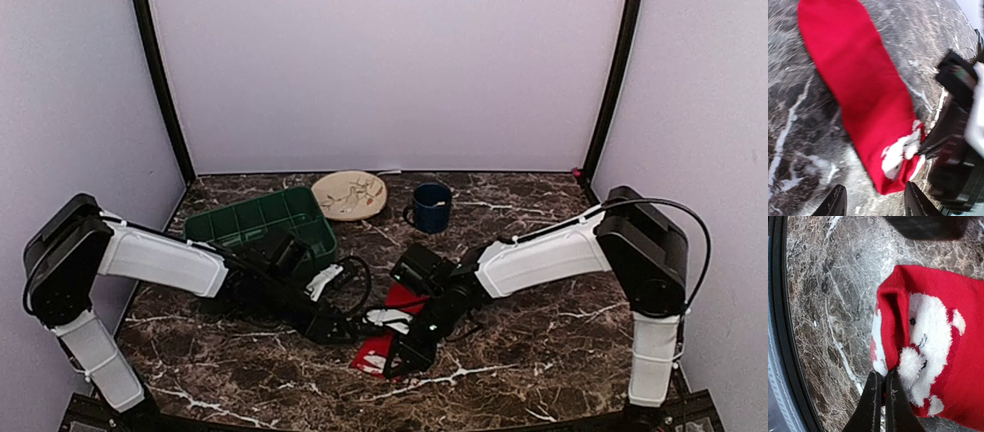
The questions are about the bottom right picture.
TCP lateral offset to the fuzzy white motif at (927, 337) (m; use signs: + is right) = 0.022
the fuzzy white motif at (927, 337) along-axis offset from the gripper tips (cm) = 1.0
